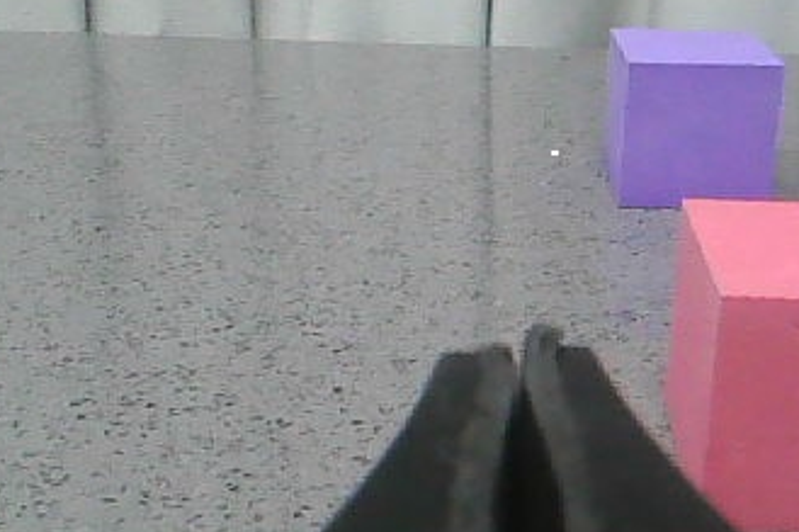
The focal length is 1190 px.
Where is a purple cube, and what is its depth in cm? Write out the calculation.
Position in the image: (693, 95)
Opposite edges: (610, 115), (778, 121)
Apparent size = √((778 − 610)² + (121 − 115)²) = 168 px
Real size ≈ 6.5 cm
Depth = focal length × real size / apparent size = 1190 × 6.5 / 168 = 46.0 cm
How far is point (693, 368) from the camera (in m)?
0.292
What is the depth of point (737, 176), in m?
0.470
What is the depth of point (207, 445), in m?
0.306
